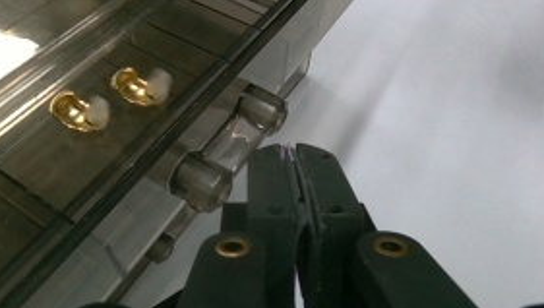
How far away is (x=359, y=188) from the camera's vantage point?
0.197 meters

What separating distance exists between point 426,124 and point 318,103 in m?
0.057

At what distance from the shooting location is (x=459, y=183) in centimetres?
20.5

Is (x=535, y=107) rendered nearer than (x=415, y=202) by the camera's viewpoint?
No

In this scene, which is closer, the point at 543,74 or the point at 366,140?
the point at 366,140

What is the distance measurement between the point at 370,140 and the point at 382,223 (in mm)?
45

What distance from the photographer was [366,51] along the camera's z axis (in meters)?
0.250

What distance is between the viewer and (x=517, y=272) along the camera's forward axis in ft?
0.598

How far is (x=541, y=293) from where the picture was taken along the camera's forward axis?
0.178 m

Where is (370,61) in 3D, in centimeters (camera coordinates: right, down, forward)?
(5.7, -5.4, 24.6)

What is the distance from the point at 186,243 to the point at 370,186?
8.8 centimetres

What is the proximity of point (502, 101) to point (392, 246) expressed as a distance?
0.202m

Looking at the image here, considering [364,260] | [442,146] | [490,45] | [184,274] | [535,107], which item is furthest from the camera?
[490,45]

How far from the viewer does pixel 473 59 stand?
0.841 ft

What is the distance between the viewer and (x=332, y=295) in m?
0.078

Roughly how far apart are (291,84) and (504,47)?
142 mm

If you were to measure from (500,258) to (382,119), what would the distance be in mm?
84

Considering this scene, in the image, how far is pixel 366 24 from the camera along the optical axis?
0.867ft

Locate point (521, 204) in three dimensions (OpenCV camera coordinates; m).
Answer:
(0.116, 0.023, 0.202)

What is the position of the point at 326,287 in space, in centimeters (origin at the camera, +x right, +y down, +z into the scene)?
(1.0, 2.4, 7.7)

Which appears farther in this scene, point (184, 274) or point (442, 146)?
point (442, 146)

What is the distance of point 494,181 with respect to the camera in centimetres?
20.8

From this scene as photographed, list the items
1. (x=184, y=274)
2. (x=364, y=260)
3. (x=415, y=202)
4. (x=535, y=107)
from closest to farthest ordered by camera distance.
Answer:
1. (x=364, y=260)
2. (x=184, y=274)
3. (x=415, y=202)
4. (x=535, y=107)
